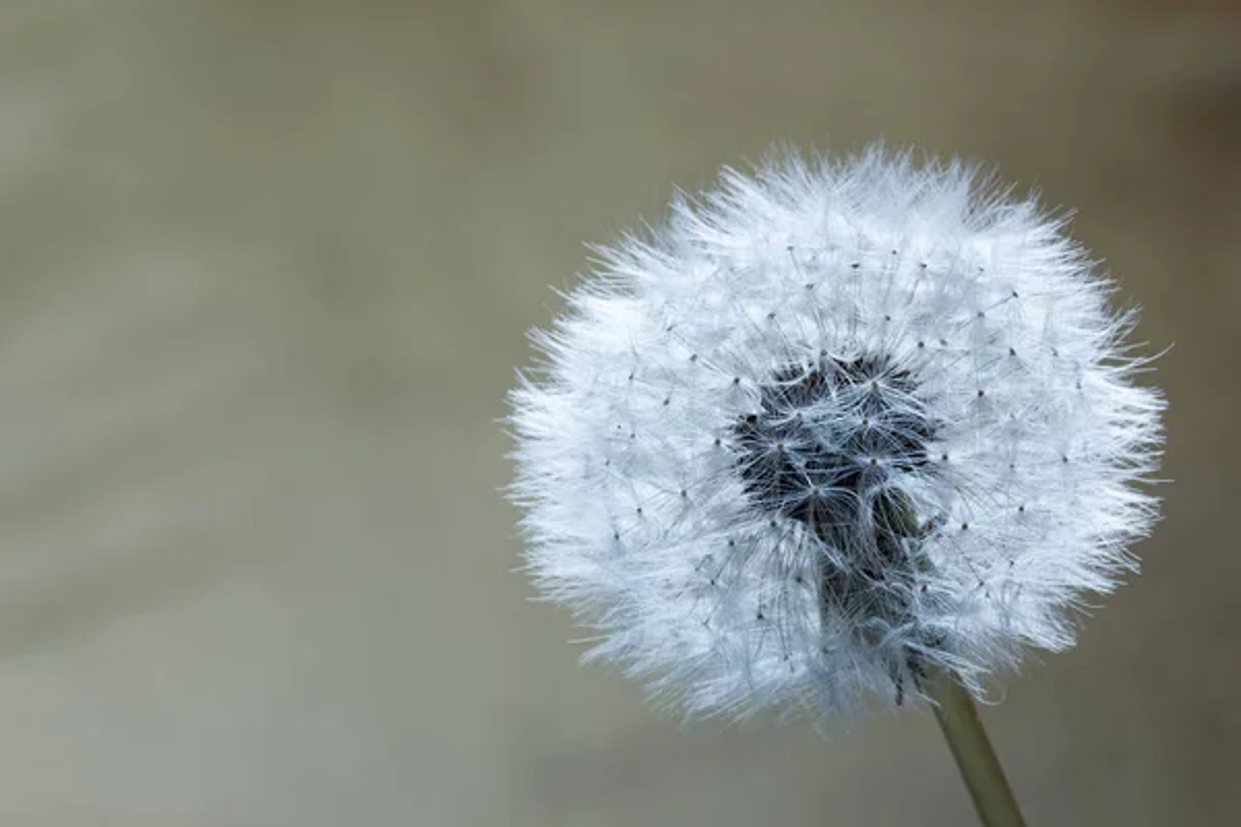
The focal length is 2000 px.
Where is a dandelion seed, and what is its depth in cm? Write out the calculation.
Location: (834, 441)
Edges: (524, 503), (1138, 366)
Size in the image = √((1138 − 524)² + (503 − 366)²) = 629 px
Actual size ≈ 4.3 cm
Depth = focal length × actual size ÷ size in the image = 2000 × 4.3 ÷ 629 = 13.7 cm
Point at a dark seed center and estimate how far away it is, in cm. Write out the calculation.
Location: (832, 439)
Edges: (745, 480), (917, 397)
Size in the image = √((917 − 745)² + (480 − 397)²) = 191 px
Actual size ≈ 1.3 cm
Depth = focal length × actual size ÷ size in the image = 2000 × 1.3 ÷ 191 = 13.6 cm
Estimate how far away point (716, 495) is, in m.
0.137
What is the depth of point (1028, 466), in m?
0.137
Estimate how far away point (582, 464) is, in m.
0.143
